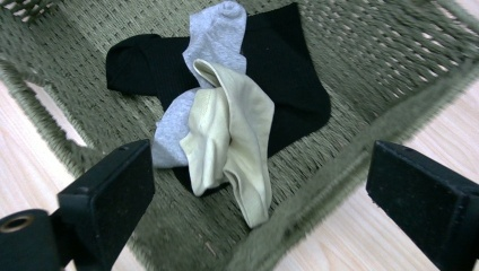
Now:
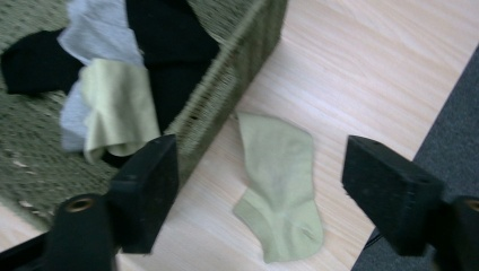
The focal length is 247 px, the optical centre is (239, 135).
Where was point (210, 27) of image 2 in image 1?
[324, 77]
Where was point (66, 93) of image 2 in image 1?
[162, 102]
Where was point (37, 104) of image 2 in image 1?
[128, 103]
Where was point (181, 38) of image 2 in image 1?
[293, 81]
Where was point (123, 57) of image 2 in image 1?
hidden
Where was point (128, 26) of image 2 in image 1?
[240, 52]
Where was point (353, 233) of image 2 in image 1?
out of view
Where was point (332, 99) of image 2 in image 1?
hidden
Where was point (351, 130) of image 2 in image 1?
hidden
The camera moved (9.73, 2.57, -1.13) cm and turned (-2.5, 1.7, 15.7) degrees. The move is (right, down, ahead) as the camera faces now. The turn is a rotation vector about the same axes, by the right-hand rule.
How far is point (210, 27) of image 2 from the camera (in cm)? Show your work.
Match in image 1: (324, 77)
Lens distortion: small
Corrected for the turn = (324, 77) rotated by (2.5, -1.7, -15.7) degrees = (297, 46)
Parallax in x = 297 - 210 = 87 px
Pixels from centre = 297 - 239 = 58 px
Depth = (focal length * move right - pixels from centre * move ahead) / parallax = (247 * 9.73 - 58 * (-1.13)) / 87 = (2403.31 - (-65.54)) / 87 = 2468.85 / 87 = 28.4 cm
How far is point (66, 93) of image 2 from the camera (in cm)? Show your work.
Match in image 1: (162, 102)
Lens distortion: small
Corrected for the turn = (162, 102) rotated by (2.5, -1.7, -15.7) degrees = (146, 114)
Parallax in x = 146 - 66 = 80 px
Pixels from centre = 146 - 239 = -93 px
Depth = (focal length * move right - pixels from centre * move ahead) / parallax = (247 * 9.73 - (-93) * (-1.13)) / 80 = (2403.31 - 105.09) / 80 = 2298.22 / 80 = 28.7 cm
